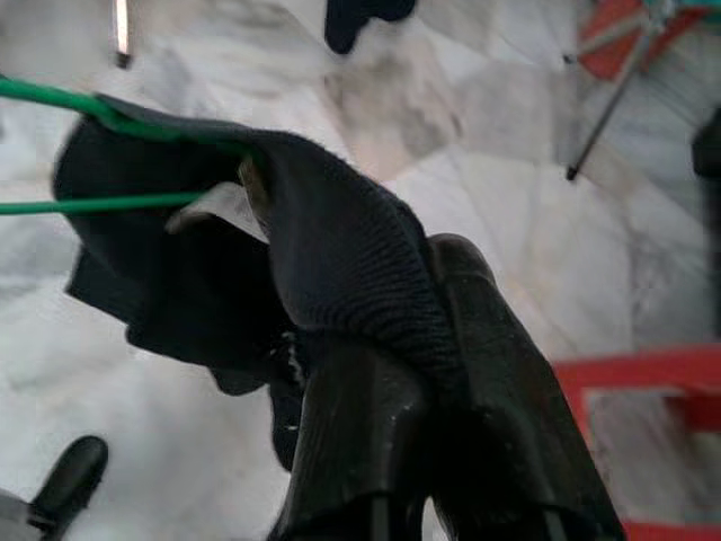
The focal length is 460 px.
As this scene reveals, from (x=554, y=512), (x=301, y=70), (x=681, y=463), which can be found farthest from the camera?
(x=301, y=70)

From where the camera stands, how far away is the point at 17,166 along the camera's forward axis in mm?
884

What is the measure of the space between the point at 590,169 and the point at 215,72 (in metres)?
0.928

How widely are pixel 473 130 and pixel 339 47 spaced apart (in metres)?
0.380

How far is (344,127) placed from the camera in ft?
3.433

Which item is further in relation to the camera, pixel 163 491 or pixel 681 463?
pixel 681 463

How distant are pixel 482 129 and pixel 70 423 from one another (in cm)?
104.4

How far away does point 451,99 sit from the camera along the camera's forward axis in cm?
113.7

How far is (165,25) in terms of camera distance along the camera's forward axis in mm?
1062

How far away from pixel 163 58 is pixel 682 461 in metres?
1.391

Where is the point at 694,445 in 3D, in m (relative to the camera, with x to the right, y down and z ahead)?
(0.681, 0.367, 0.942)

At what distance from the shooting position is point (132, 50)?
3.337 feet

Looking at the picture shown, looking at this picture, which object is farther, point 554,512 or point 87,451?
point 87,451

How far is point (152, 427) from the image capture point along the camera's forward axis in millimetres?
768

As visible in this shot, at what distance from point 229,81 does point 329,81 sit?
0.231 meters

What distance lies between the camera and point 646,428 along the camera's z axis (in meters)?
0.922

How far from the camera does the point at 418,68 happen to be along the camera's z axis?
45.61 inches

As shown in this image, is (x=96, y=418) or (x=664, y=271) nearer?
(x=96, y=418)

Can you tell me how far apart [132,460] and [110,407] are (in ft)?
0.312

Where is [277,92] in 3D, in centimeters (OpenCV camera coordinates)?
(-19.4, -39.8, 104.8)

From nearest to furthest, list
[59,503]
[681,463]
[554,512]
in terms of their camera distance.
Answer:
[554,512]
[59,503]
[681,463]

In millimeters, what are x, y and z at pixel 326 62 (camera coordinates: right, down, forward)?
(-88, -495, 1108)

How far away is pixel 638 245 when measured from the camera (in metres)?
1.076
